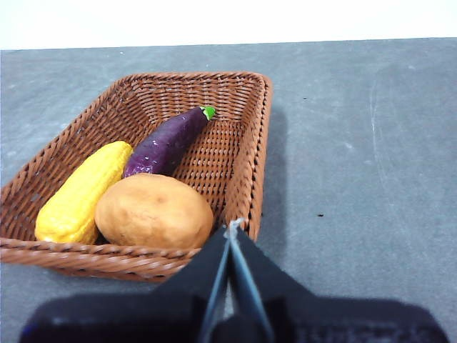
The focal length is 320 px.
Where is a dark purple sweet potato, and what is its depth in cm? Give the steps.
Location: (167, 141)
Edges: (151, 133), (183, 156)
Span in pixels = √((183 - 151)² + (156 - 133)²) = 39 px
Real span ≈ 3.9 cm
Distance = focal length × real span / span in pixels = 320 × 3.9 / 39 = 32.0 cm
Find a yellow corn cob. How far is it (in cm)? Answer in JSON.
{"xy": [80, 192], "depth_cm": 24.6}
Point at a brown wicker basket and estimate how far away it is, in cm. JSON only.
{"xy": [243, 113], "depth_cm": 39.9}
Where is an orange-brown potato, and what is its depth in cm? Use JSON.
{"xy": [154, 211], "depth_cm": 20.7}
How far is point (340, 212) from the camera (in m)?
0.289
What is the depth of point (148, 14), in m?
0.687
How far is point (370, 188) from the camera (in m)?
0.312
